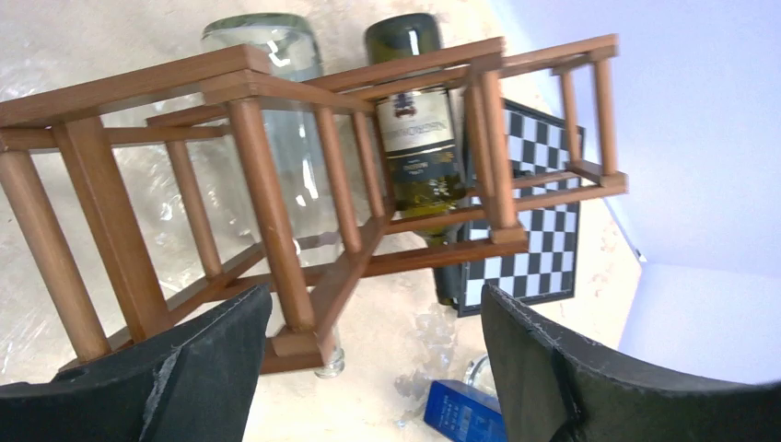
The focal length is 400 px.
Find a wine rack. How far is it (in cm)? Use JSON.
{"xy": [270, 193], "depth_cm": 15.5}
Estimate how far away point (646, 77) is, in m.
0.593
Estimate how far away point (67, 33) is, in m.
0.293
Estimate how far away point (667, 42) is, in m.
0.537
